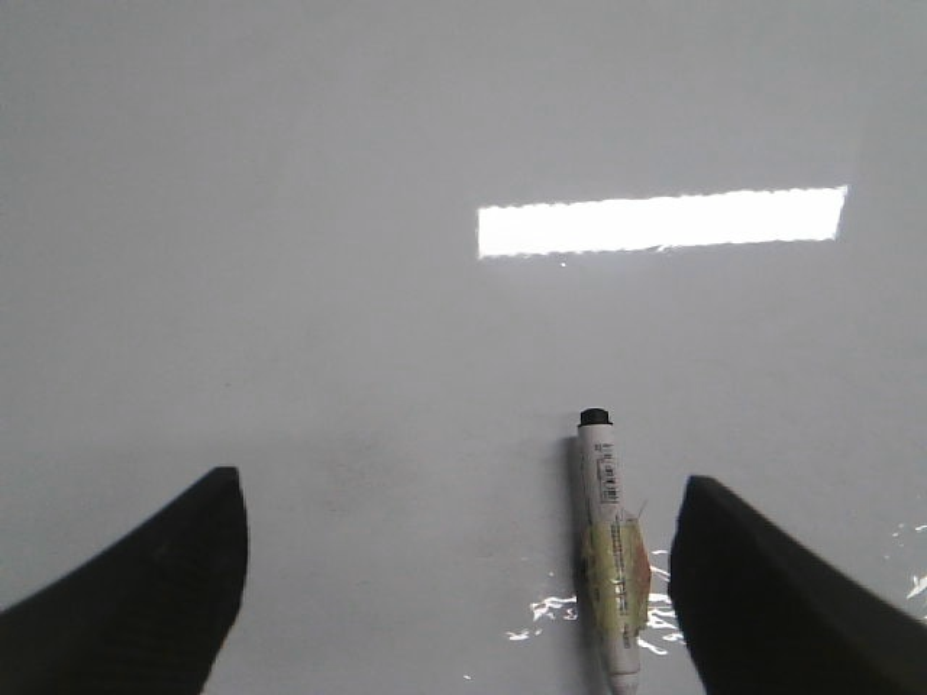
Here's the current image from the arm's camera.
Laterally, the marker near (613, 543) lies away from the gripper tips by 7 cm right.
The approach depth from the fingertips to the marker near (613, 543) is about 15 cm.
